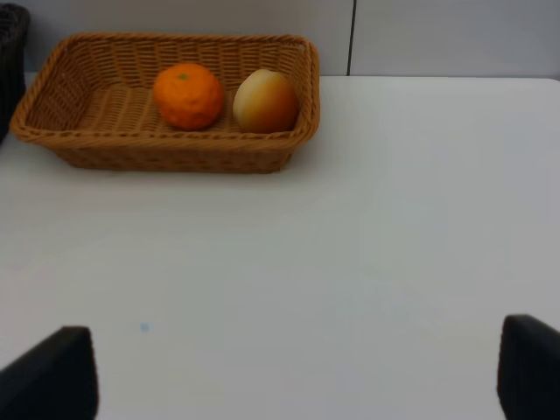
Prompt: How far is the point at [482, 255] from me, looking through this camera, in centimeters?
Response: 48.0 cm

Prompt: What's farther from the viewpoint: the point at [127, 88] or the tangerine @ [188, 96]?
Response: the point at [127, 88]

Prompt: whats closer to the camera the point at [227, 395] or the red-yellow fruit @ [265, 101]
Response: the point at [227, 395]

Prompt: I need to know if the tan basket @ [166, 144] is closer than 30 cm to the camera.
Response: no

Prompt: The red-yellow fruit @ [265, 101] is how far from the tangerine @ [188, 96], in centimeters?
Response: 8.8 cm

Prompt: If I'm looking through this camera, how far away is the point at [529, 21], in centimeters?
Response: 62.7 cm

